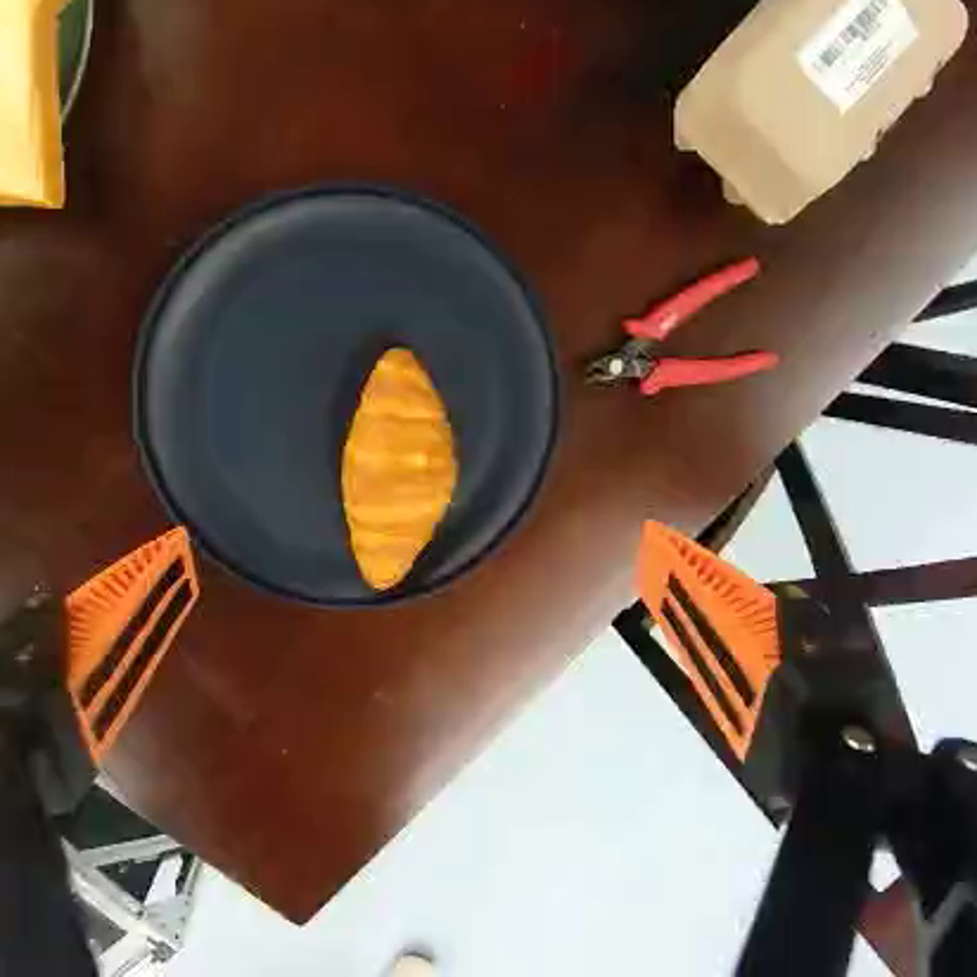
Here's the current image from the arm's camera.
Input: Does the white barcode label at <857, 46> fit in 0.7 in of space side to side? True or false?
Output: False.
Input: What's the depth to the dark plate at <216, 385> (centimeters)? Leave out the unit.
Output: 35.6
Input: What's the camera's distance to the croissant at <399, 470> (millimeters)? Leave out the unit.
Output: 322
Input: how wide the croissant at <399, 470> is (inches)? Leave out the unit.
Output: 2.6
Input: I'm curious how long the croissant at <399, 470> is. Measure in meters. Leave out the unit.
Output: 0.142
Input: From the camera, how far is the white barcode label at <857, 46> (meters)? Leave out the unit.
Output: 0.281
